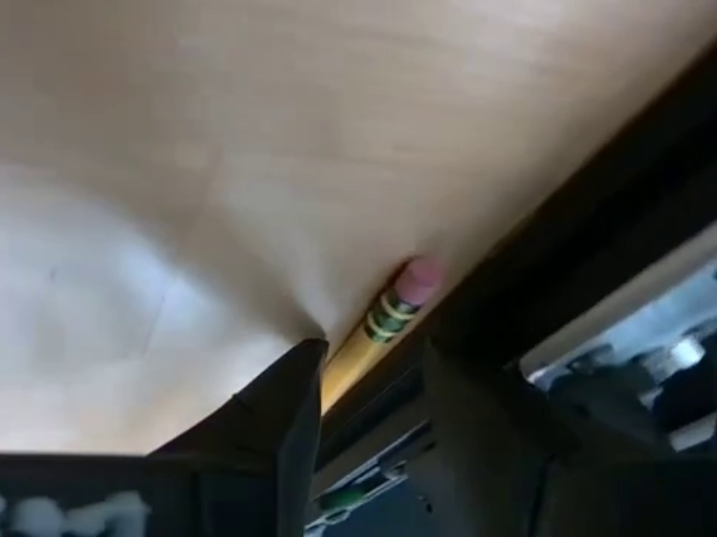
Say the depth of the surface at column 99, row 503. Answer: 3.3 cm.
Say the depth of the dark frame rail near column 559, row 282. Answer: 10.3 cm.
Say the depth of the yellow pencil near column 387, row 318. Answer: 10.8 cm.
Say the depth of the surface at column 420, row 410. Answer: 12.5 cm.
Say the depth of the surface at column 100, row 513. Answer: 3.4 cm.
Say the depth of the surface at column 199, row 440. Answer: 5.9 cm.
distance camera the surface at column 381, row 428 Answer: 13.4 cm.
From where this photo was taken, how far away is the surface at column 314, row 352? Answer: 9.4 cm.
